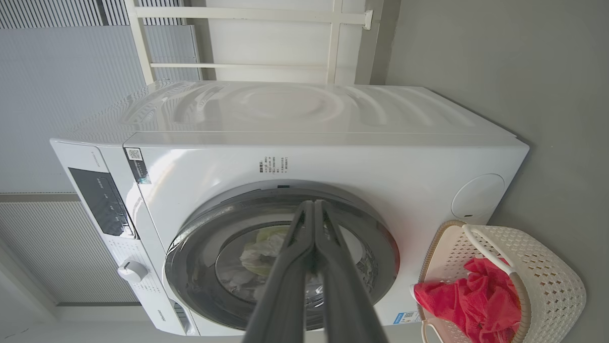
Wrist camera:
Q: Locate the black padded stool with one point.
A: This photo doesn't show any black padded stool.
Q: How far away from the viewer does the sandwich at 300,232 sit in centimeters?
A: I can't spot any sandwich.
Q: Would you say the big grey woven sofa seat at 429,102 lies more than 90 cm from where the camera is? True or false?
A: I can't find the big grey woven sofa seat in this picture.
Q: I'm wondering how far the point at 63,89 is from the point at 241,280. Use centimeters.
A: Looks like 116.3 cm.
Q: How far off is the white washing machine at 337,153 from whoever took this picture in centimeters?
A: Estimated at 37.7 cm.
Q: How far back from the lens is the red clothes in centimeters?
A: The depth is 41.8 cm.
